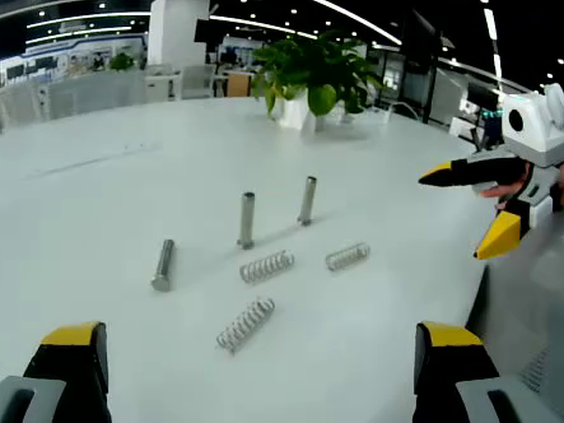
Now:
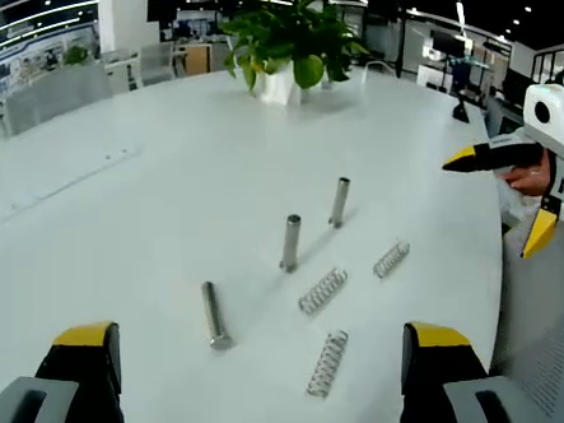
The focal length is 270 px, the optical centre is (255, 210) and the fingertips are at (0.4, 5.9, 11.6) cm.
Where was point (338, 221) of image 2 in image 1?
[306, 219]
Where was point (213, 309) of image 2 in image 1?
[167, 257]
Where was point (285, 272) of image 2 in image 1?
[242, 248]
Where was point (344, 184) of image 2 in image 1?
[312, 182]
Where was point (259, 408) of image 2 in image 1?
[171, 344]
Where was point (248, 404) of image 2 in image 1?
[164, 338]
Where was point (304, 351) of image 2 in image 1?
[231, 309]
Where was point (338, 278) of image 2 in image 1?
[284, 259]
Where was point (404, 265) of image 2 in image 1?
[360, 265]
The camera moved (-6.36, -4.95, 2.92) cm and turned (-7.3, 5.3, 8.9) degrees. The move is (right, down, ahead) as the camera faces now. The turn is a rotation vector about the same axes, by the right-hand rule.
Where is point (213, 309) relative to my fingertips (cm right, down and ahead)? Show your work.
Match in image 1: (167, 257)
Lens distortion: small
With the camera's turn undone = (167, 257) rotated by (7.3, -5.3, -8.9) degrees = (146, 238)
Parallax in y = 238 − 309 = -71 px
Pixels from centre = 238 − 210 = 28 px
Depth = (focal length × move down − pixels from centre × move ahead) / parallax = (270 × (-4.95) − 28 × 2.92) / (-71) = (-1336.5 − 81.76) / (-71) = -1418.26 / (-71) = 20.0 cm
Right of the camera ≈ -3.3 cm
Down from the camera ≈ 7.8 cm
From the fingertips = (right, down, depth) − fingertips = (-3.3, 7.8, 20.0) − (0.4, 5.9, 11.6) = (-3.7, 1.9, 8.4) cm
Between the fingers? no
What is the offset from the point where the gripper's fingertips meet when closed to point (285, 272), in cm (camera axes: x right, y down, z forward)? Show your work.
Match in image 1: (242, 248)
Lens distortion: small
With the camera's turn undone = (242, 248) rotated by (7.3, -5.3, -8.9) degrees = (220, 217)
Parallax in x = 220 − 285 = -65 px
Pixels from centre = 220 − 255 = -35 px
Depth = (focal length × move right − pixels from centre × move ahead) / parallax = (270 × (-6.36) − (-35) × 2.92) / (-65) = (-1717.2 − (-102.2)) / (-65) = -1615 / (-65) = 24.8 cm
Right of the camera ≈ 2.9 cm
Down from the camera ≈ 5.8 cm
From the fingertips = (right, down, depth) − fingertips = (2.9, 5.8, 24.8) − (0.4, 5.9, 11.6) = (2.5, -0.1, 13.2) cm
Between the fingers? no
